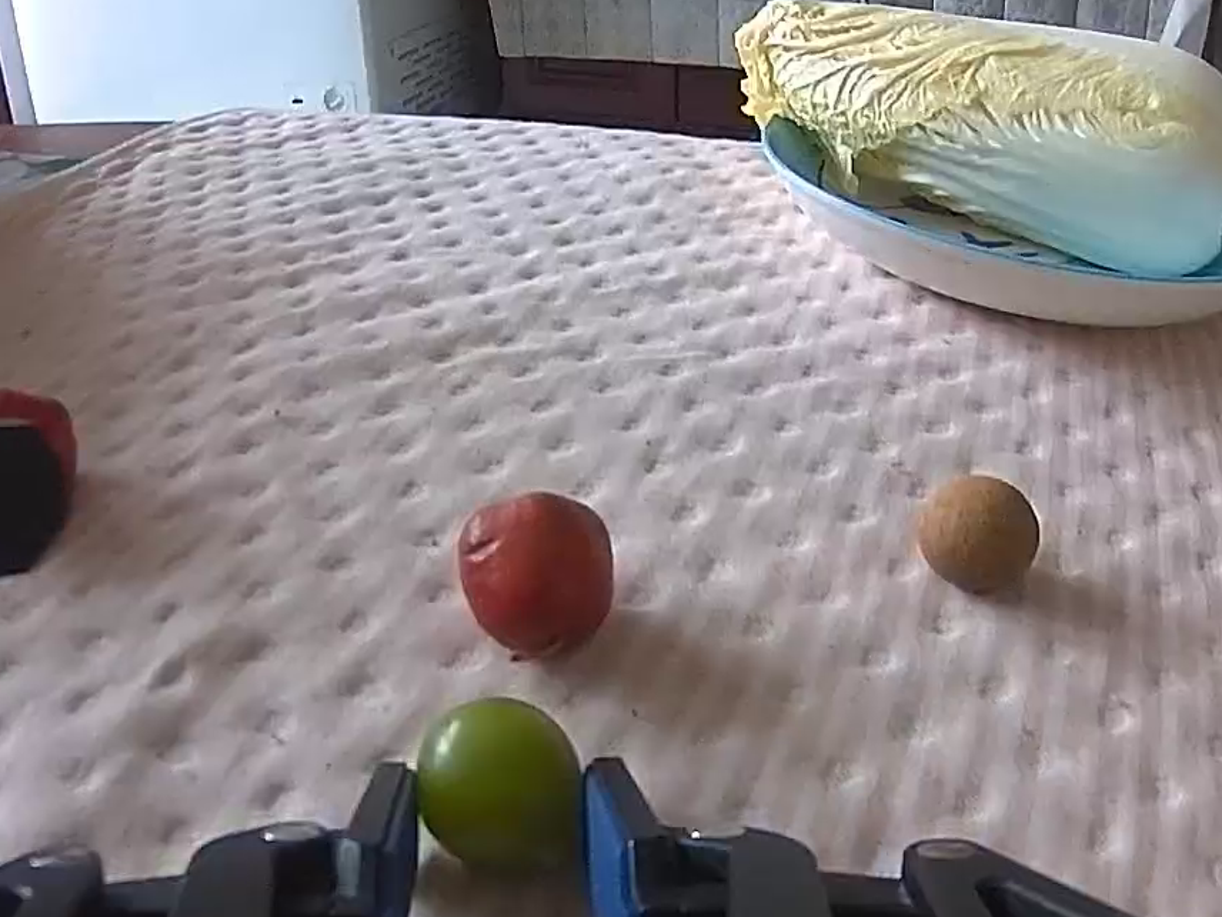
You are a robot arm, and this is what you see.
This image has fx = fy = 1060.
Would shifting the red fruit at column 534, row 556 a little to the right in the picture bring it closer to the brown fruit at column 978, row 530 there? Return JSON.
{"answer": "yes"}
Would a hand coming straight in from the right edge of the frame pass the brown fruit at column 978, row 530's horizontal position before reaching the red fruit at column 534, row 556's? Return JSON.
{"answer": "yes"}
